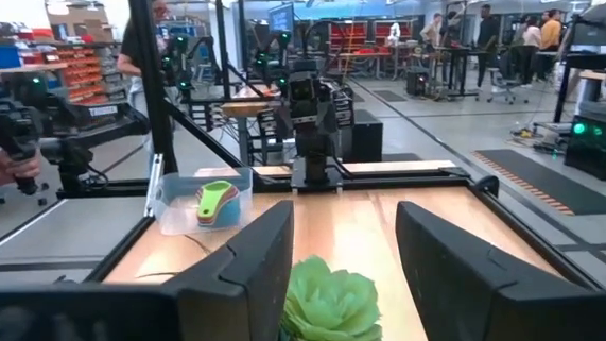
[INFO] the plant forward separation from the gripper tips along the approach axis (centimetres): 9.9
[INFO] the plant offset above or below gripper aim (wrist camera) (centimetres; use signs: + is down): 13.6
